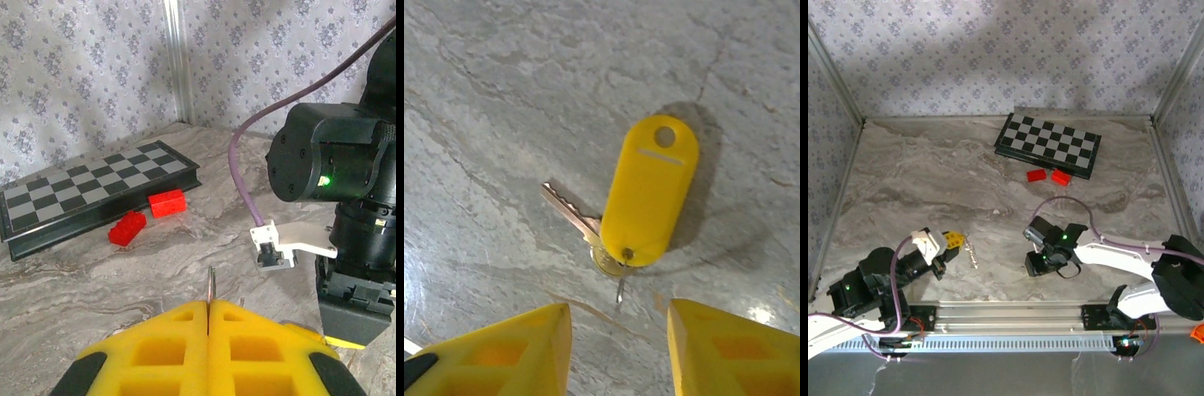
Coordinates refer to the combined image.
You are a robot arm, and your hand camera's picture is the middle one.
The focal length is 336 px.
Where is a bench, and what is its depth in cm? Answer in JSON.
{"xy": [786, 79], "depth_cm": 8.6}
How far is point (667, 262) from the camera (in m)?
0.11
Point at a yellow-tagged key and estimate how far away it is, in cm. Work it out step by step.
Position in the image: (644, 194)
Endpoints: (629, 265), (671, 116)
Size in pixels = √((671 - 629)² + (265 - 116)²) = 155 px
Real size ≈ 4.6 cm
Depth = focal length · real size / size in pixels = 336 · 4.6 / 155 = 10.0 cm
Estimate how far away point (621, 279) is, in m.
0.12
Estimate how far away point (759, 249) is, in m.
0.10
